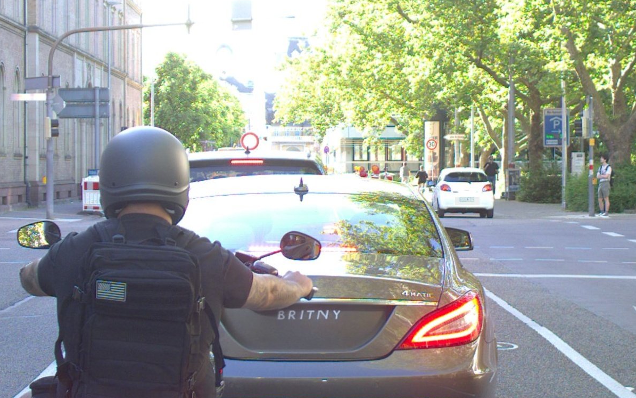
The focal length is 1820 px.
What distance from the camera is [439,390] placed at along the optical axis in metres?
7.92

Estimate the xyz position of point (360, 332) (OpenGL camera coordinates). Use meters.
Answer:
(0.19, -0.58, -8.01)

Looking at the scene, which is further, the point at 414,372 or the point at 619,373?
the point at 619,373

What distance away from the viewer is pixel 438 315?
8026 mm

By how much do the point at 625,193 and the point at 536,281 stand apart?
31.9 m

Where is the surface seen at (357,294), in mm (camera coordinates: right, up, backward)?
(171, -413, -7950)

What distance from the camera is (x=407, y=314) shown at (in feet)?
26.1

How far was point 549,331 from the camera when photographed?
16.4 meters

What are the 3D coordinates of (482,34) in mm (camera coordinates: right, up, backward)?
(7059, 6965, -77892)

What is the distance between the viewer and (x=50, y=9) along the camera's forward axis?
6064 centimetres

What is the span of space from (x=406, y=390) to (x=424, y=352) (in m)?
0.21

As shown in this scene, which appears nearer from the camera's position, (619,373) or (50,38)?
(619,373)

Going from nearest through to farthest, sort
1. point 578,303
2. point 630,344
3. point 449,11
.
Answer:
1. point 630,344
2. point 578,303
3. point 449,11

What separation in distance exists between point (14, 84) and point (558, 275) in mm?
33205

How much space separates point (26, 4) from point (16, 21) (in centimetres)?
255

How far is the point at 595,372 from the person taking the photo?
13363 millimetres

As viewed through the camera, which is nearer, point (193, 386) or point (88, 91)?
point (193, 386)

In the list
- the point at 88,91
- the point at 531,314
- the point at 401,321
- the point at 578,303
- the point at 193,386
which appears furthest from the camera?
the point at 88,91

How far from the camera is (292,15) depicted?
5169 cm

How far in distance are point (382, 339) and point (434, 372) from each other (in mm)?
267

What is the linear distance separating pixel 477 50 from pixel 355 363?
211 ft

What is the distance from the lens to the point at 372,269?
8119 mm

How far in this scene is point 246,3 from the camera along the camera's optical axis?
170 feet
